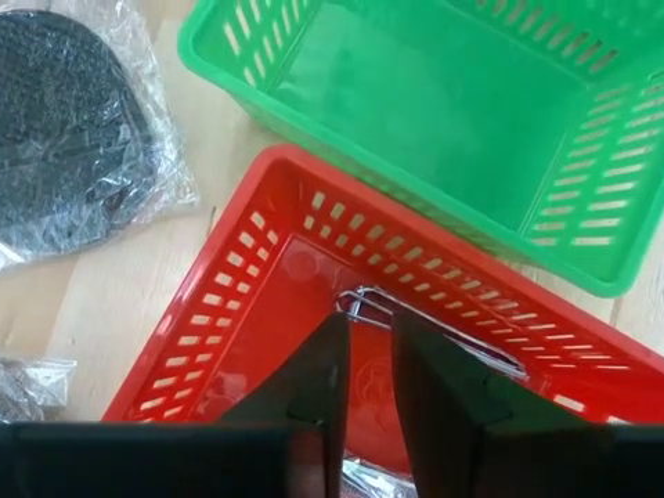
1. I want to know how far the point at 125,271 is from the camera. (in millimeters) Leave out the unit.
174
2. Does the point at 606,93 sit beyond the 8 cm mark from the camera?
yes
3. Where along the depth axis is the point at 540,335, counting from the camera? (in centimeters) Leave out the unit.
15.1
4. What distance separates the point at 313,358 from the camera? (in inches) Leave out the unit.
3.0
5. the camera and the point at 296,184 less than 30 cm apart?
yes
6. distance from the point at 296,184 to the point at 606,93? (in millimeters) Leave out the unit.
144
